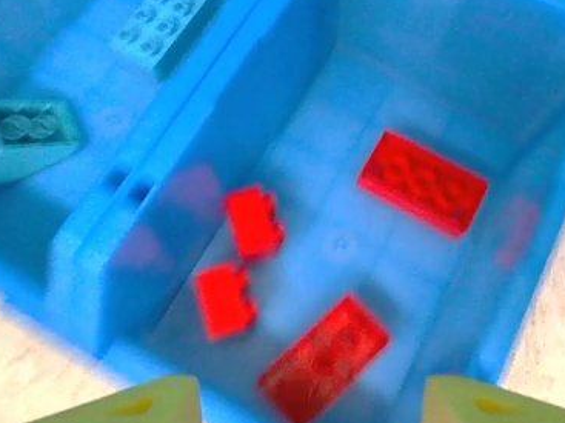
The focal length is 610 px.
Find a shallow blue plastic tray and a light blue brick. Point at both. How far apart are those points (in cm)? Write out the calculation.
Shallow blue plastic tray: at (359, 25), depth ≈ 34.1 cm
Light blue brick: at (14, 137), depth ≈ 31.8 cm
Gap across the image ≈ 19.6 cm
Depth gap = 34.1 - 31.8 = 2.3 cm
Distance = √(gap across the image² + depth gap²) = √(19.6² + 2.3²) = 19.7 cm
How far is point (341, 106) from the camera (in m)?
0.36
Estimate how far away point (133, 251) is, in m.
0.23
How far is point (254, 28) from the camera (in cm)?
25.3
